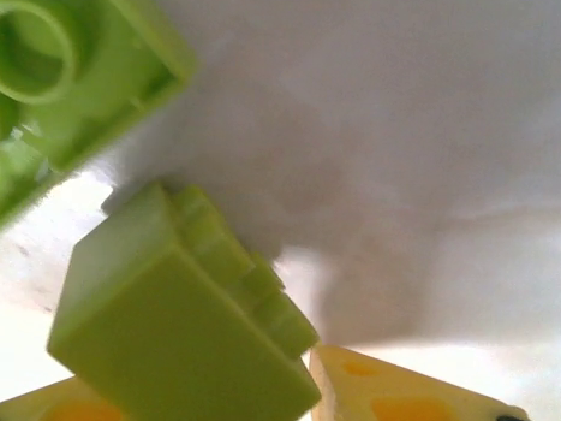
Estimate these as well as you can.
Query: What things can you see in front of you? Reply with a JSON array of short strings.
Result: ["green toy brick with its studs showing", "green toy brick with its hollow underside showing", "yellow and orange gripper fingers", "pale surface"]
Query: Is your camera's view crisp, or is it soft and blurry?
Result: The view is soft and a bit blurry, without crisp detail.
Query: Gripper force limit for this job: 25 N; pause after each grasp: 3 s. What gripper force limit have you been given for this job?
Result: The gripper force limit for this job is 25 N.
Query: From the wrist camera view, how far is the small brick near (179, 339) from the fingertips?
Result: Approximately 4.1 cm
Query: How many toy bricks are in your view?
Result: There are two toy bricks in view.
